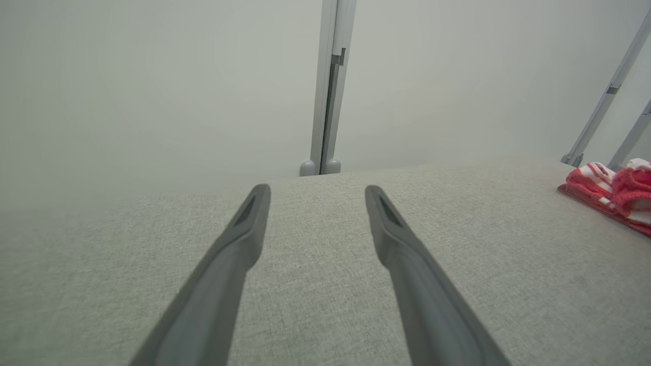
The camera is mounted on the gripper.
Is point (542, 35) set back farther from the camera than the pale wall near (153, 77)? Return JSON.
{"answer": true}
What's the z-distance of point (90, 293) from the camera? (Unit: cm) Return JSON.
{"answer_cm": 15.6}
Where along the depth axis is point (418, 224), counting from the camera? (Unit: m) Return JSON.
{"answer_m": 0.243}
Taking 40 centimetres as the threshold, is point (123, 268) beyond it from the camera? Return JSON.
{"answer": false}
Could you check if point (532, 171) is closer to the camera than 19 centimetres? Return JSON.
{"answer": false}
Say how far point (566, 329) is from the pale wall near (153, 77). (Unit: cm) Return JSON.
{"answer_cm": 62.5}
